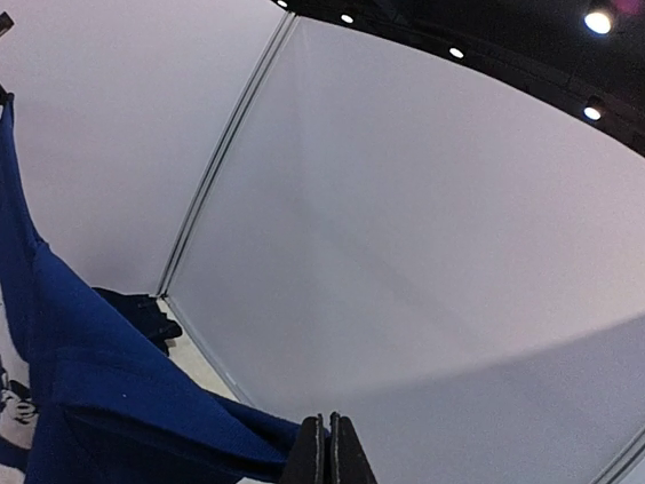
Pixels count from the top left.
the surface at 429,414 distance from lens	69.0 centimeters.
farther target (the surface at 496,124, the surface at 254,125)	The surface at 254,125.
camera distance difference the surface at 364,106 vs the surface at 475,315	15.4 centimeters.
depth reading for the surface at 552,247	58.2 centimeters.
